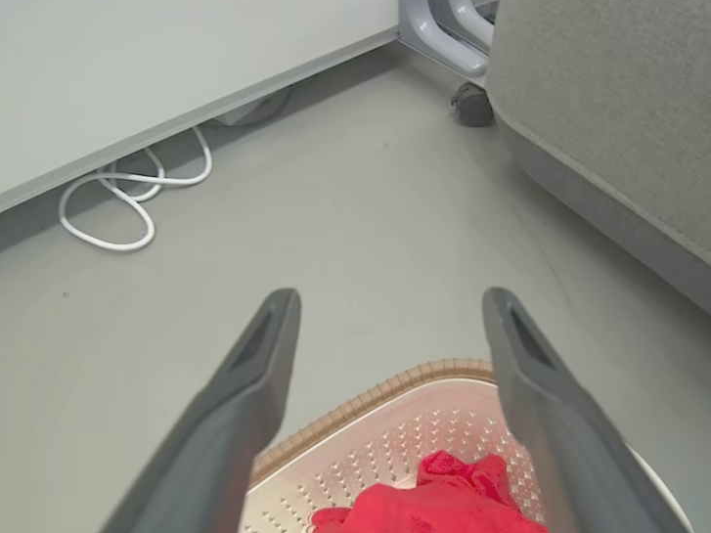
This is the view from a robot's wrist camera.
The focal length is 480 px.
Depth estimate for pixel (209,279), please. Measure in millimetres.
Roughly 546 millimetres
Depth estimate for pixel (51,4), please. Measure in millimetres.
Roughly 459 millimetres
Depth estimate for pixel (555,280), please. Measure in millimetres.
Roughly 503 millimetres
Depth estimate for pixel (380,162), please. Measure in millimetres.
Roughly 640 millimetres
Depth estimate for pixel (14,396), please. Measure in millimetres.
Roughly 483 millimetres
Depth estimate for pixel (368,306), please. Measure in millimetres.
Roughly 506 millimetres
